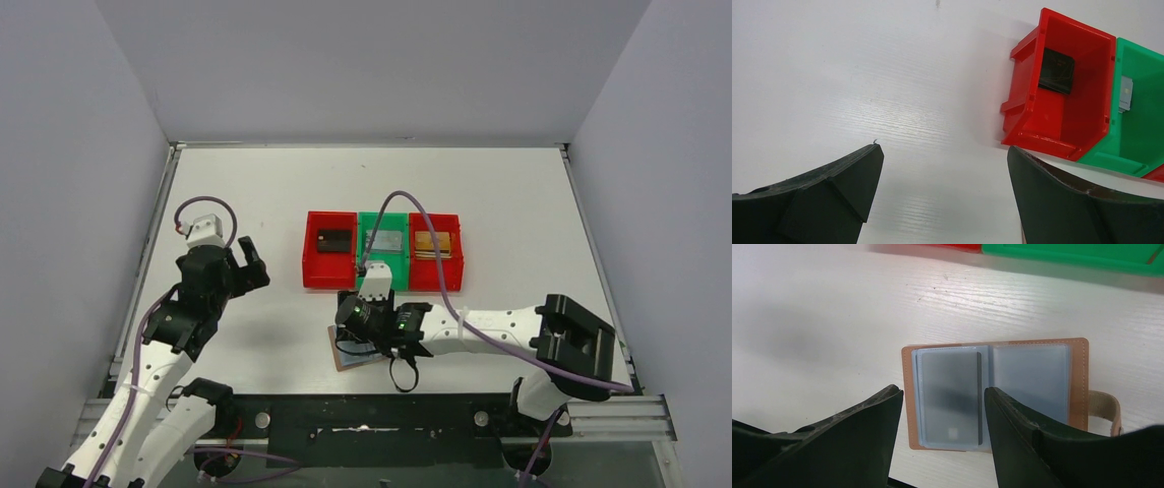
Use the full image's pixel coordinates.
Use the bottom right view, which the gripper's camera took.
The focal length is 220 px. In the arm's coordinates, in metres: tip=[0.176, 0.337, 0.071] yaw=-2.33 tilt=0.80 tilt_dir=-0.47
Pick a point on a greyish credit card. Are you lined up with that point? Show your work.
Greyish credit card: pixel (946, 381)
Spot straight below the gripper: (956, 381)
Gap right in the image ≈ -0.008 m
Gap up in the image ≈ 0.000 m
Image right, in the arm's axes = (cos(yaw), sin(yaw)) = (cos(-2.33), sin(-2.33)) = (-0.688, -0.725)
Image up, in the arm's axes = (-sin(yaw), cos(yaw)) = (0.725, -0.688)
Move = gap right × image right + gap up × image up = -0.008 × (-0.688, -0.725) + 0.000 × (0.725, -0.688) = (0.006, 0.006) m
Goal = tip + move = (0.176, 0.337) + (0.006, 0.006) = (0.182, 0.343) m
Distance to move = √(0.006² + 0.006²) = 0.008 m
Lined up (within 0.02 m)? 0.008 < 0.02, so yes
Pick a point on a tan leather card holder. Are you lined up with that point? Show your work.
Tan leather card holder: pixel (1032, 378)
Spot straight below the gripper: (956, 381)
Gap right in the image ≈ 0.061 m
Gap up in the image ≈ 0.005 m
Image right, in the arm's axes = (cos(yaw), sin(yaw)) = (cos(-2.33), sin(-2.33)) = (-0.688, -0.725)
Image up, in the arm's axes = (-sin(yaw), cos(yaw)) = (0.725, -0.688)
Move = gap right × image right + gap up × image up = 0.061 × (-0.688, -0.725) + 0.005 × (0.725, -0.688) = (-0.038, -0.048) m
Goal = tip + move = (0.176, 0.337) + (-0.038, -0.048) = (0.138, 0.289) m
Distance to move = √((-0.038)² + (-0.048)²) = 0.061 m
Lined up (within 0.02 m)? 0.061 ≥ 0.02, so no
